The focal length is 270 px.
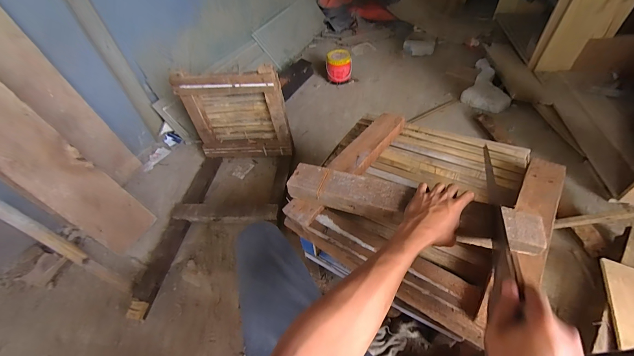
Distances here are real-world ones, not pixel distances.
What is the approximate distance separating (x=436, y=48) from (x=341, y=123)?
3.351ft

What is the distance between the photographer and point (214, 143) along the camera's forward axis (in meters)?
1.246

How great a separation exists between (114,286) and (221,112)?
2.427 feet

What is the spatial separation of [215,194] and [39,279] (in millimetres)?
660

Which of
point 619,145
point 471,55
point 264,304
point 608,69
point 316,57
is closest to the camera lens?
point 264,304

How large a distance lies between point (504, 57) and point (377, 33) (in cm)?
94.1

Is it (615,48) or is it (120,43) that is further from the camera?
(615,48)

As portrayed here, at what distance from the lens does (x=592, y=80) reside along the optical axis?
131.7cm

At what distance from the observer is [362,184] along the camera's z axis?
50.1cm

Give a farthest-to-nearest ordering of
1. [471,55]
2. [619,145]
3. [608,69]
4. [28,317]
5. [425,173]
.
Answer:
[471,55] → [608,69] → [619,145] → [28,317] → [425,173]

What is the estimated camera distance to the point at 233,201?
1146 millimetres

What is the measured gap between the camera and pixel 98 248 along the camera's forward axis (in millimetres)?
1030

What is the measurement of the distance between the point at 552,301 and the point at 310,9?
2.380 m

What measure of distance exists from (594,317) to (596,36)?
4.476 feet

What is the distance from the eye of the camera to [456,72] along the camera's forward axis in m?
1.593

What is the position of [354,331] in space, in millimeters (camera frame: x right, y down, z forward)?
(39, 160, 282)

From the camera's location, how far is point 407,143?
68.7cm

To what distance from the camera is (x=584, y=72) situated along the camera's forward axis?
1.360 metres

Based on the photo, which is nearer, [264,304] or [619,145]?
[264,304]

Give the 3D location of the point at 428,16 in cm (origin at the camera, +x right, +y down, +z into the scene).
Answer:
(93.6, -136.0, 227.6)

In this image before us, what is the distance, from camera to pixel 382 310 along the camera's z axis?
0.312 meters

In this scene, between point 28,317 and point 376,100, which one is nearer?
point 28,317

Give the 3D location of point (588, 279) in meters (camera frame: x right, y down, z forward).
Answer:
(0.778, 0.291, 0.774)
